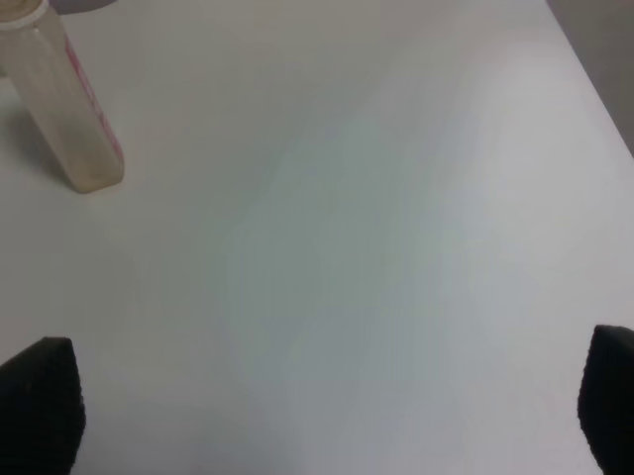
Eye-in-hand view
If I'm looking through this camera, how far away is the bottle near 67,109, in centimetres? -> Roughly 37.6 centimetres.
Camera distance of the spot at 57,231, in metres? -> That's 0.419 metres.
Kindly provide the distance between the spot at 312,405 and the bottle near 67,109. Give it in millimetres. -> Best guess: 236 millimetres.
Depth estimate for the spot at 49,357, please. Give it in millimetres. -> 106 millimetres.
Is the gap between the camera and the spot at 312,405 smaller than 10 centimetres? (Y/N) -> N
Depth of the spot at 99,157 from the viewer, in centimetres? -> 41.3 centimetres from the camera.
